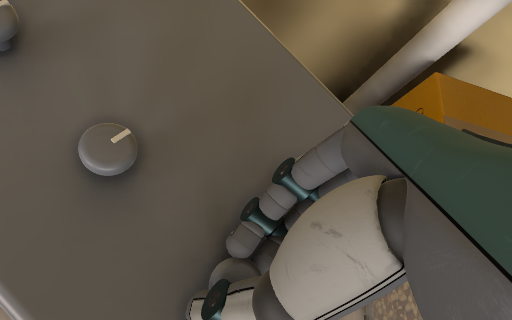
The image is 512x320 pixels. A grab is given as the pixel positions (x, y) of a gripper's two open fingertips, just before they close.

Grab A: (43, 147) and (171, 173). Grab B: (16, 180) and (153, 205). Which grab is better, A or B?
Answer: A

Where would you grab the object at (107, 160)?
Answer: [[57, 165], [158, 153]]

